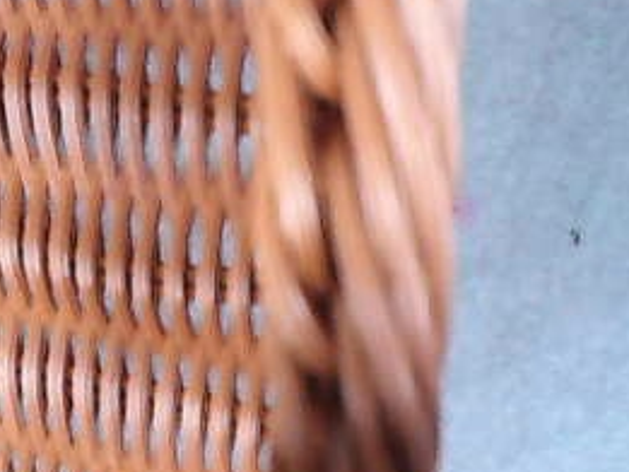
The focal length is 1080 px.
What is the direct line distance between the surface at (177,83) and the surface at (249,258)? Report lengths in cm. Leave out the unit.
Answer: 2.9
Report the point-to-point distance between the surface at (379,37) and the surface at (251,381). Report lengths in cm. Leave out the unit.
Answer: 8.9
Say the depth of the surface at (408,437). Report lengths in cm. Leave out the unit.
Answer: 8.8
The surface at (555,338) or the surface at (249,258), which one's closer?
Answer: surface at (249,258)
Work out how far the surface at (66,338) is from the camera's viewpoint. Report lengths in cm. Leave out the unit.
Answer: 18.1
